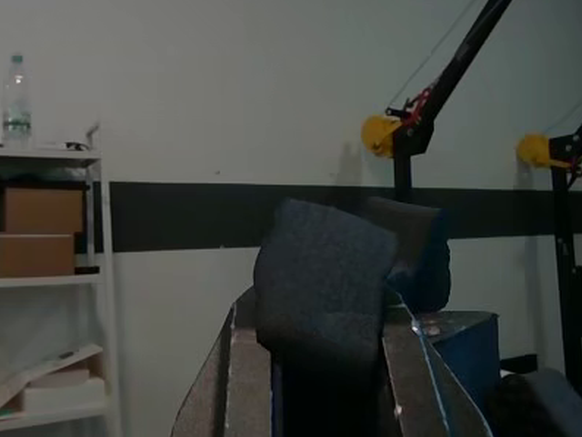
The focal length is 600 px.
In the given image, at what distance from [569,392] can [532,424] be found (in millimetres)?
12

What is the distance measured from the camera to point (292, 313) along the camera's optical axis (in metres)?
0.080

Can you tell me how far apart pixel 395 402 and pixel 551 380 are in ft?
0.216

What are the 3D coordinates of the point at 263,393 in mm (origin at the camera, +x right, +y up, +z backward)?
(-3, -21, -72)

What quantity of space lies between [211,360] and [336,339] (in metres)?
0.017

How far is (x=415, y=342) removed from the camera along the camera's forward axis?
0.269 feet

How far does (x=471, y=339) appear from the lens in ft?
0.413

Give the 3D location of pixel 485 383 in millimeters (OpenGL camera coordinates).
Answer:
(41, -35, -129)

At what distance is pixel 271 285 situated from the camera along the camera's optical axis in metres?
0.081

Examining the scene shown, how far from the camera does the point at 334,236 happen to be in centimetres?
9.2

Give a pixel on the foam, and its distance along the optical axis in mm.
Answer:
[323,294], 83 mm

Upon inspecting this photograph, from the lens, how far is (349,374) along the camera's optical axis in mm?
81

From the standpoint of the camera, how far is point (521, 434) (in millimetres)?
121

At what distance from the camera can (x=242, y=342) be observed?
0.247 ft
